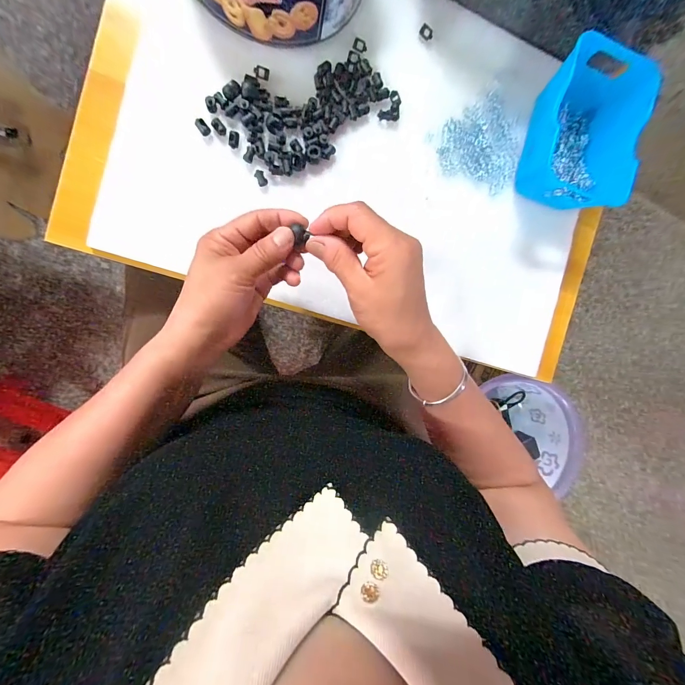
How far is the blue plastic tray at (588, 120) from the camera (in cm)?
35.1
